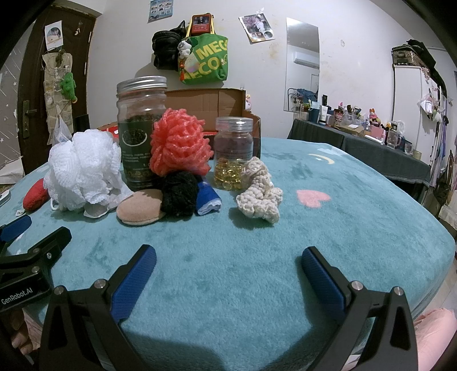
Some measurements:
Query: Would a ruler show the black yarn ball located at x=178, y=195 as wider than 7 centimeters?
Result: no
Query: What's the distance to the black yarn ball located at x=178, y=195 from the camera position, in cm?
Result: That's 13.4 centimeters.
